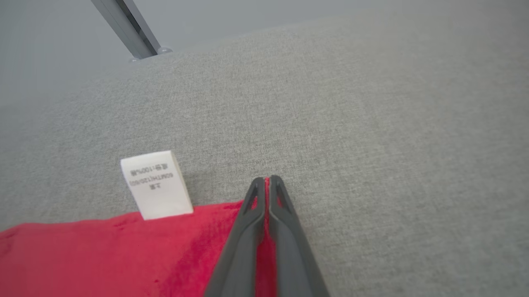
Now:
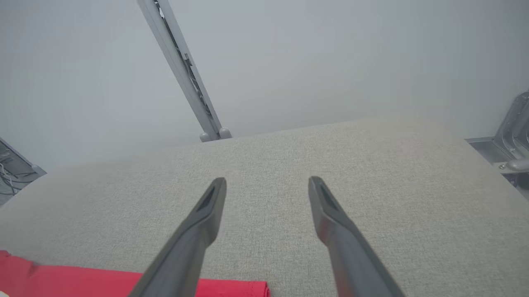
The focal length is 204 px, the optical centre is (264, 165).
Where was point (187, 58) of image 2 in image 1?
out of view
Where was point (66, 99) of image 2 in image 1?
out of view
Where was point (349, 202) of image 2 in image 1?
[494, 165]
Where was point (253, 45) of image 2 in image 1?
out of view
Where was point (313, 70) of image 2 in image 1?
out of view
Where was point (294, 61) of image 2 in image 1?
out of view
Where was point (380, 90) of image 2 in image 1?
out of view
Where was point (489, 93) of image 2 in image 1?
out of view
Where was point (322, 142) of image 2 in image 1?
[365, 34]
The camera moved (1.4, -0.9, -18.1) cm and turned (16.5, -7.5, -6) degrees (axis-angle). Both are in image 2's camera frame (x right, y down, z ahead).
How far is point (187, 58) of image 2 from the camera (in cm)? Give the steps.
Match in image 1: out of view, so can't triangulate
Depth by eye ≈ 57.9 cm
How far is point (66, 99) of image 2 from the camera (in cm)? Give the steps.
Match in image 1: out of view, so can't triangulate
Depth by eye ≈ 69.3 cm
